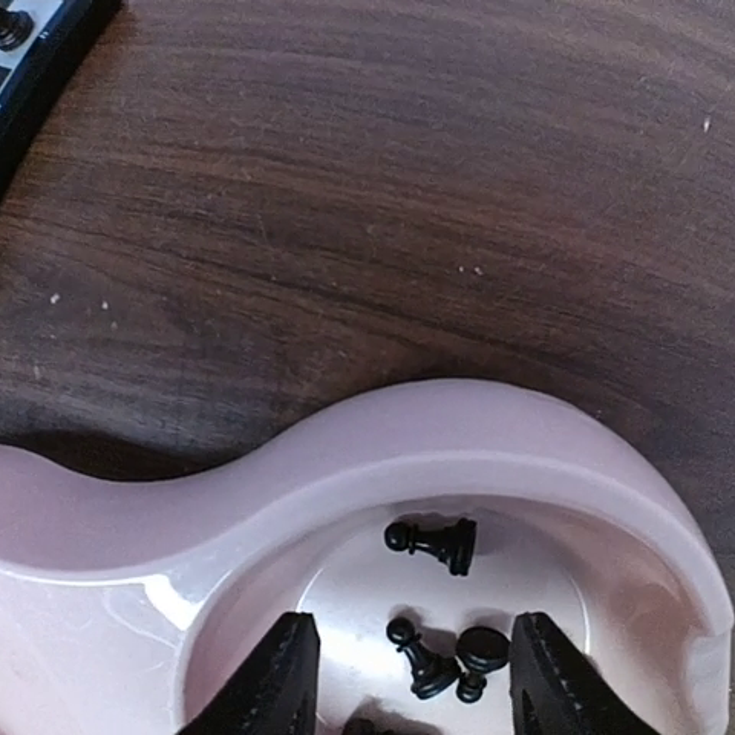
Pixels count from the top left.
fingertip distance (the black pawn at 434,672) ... 49 millimetres
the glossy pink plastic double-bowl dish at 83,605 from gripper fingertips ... 72 millimetres
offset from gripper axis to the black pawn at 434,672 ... 6 millimetres to the right and 44 millimetres down
